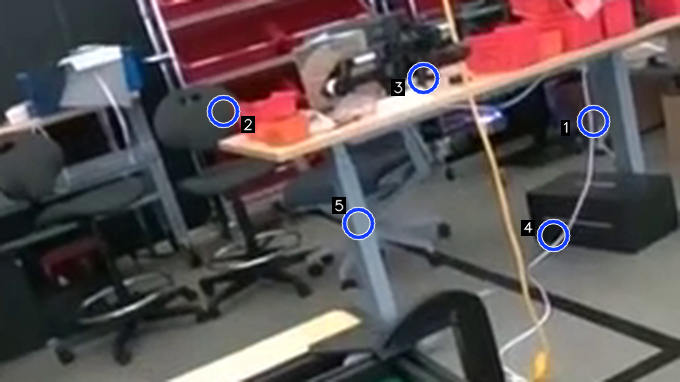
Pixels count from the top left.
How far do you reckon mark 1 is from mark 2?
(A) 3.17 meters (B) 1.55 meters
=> B
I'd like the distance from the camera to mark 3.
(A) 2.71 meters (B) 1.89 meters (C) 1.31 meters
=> A
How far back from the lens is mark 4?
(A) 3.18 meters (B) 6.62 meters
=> A
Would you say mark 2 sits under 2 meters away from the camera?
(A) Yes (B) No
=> B
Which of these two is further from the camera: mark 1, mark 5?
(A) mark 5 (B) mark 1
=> B
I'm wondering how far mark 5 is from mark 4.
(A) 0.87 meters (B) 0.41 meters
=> A
